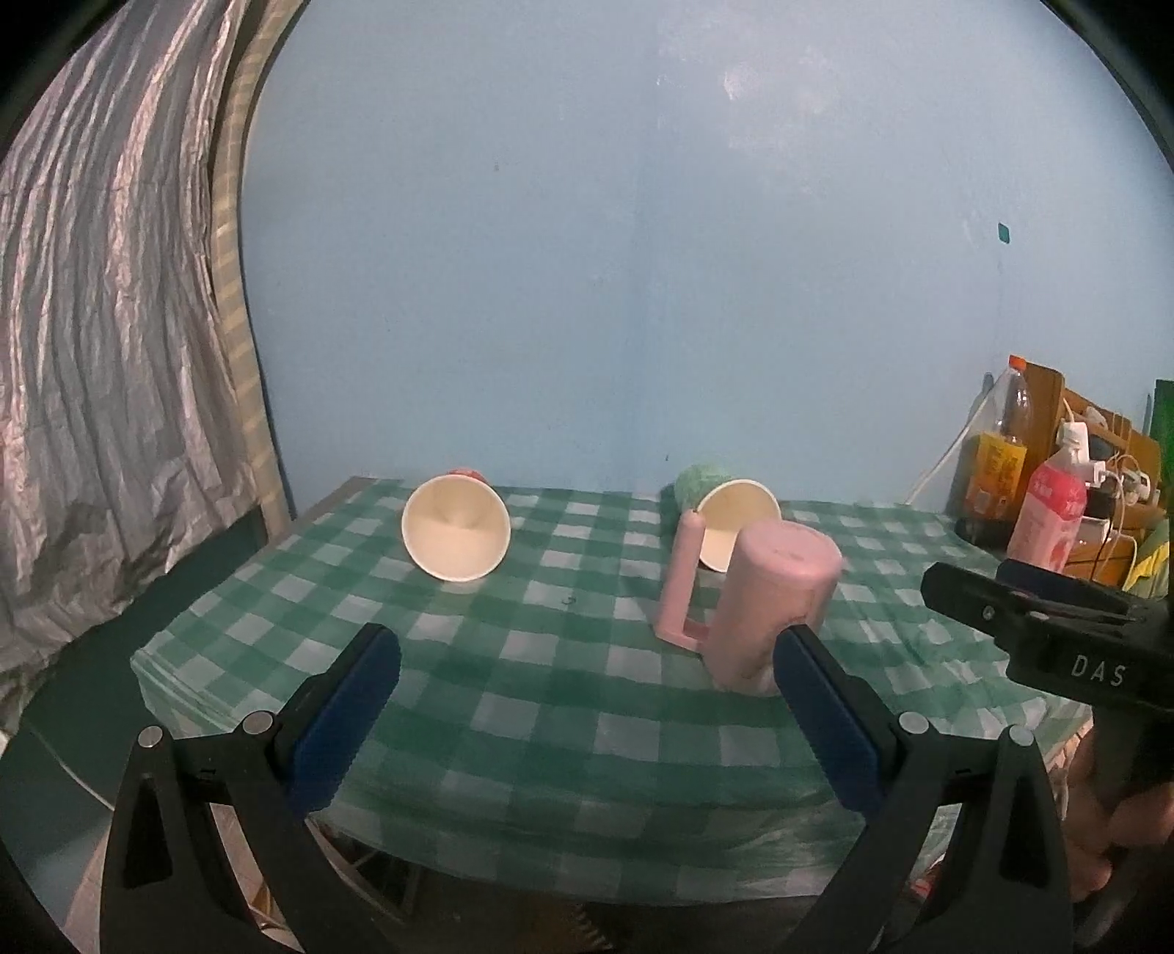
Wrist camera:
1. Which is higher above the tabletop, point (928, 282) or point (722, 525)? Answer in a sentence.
The one that's higher is point (928, 282).
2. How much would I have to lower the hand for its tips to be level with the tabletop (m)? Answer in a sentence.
To bring its tips level with the tabletop, the hand must descend 0.125m.
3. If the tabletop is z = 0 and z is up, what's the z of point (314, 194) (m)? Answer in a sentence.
Point (314, 194) is 0.388m above the tabletop.
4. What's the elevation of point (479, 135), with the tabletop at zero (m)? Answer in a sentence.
Measured up from the tabletop, point (479, 135) is at 0.435m.
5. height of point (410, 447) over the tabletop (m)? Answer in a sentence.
Measured up from the tabletop, point (410, 447) is at 0.040m.
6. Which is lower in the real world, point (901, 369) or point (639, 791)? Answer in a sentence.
Of point (901, 369) and point (639, 791), point (639, 791) is lower.
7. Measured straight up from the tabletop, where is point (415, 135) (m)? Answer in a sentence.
Measured up from the tabletop, point (415, 135) is at 0.447m.
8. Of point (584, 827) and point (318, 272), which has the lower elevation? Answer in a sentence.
The one that's lower is point (584, 827).
